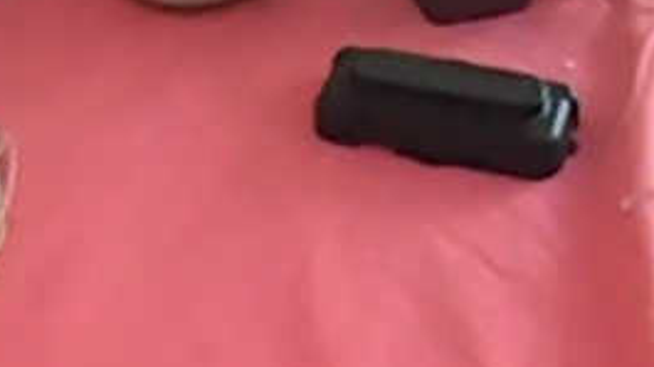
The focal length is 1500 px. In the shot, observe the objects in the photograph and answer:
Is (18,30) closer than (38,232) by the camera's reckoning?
No

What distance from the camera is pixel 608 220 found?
57.1 centimetres

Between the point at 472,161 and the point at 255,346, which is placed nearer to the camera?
the point at 255,346

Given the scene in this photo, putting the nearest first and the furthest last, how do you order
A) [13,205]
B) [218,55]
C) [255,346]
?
[255,346] < [13,205] < [218,55]

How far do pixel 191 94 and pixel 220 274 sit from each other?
0.121 m

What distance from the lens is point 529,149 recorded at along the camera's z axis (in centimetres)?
61.5

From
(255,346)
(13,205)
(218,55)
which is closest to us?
(255,346)

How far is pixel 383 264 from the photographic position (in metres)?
0.573

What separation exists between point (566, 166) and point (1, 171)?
9.22 inches

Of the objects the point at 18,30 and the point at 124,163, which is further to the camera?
the point at 18,30

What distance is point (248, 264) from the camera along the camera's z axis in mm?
575

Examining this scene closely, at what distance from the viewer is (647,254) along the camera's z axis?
1.816 ft

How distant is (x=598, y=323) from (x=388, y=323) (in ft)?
0.250

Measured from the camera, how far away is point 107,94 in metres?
0.668

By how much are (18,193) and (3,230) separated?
25 mm

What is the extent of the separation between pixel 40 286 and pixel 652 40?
297 mm

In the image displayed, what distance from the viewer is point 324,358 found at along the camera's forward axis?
1.757ft

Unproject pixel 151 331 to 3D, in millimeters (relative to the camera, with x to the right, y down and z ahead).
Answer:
(-65, 55, 558)

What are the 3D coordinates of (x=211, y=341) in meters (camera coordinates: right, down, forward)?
(-0.042, 0.058, 0.551)

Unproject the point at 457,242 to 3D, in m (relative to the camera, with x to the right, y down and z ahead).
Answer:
(0.051, 0.023, 0.584)

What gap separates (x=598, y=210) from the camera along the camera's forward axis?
0.578m

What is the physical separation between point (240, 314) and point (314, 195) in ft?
0.219

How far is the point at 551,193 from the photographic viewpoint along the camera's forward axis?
59.9 centimetres
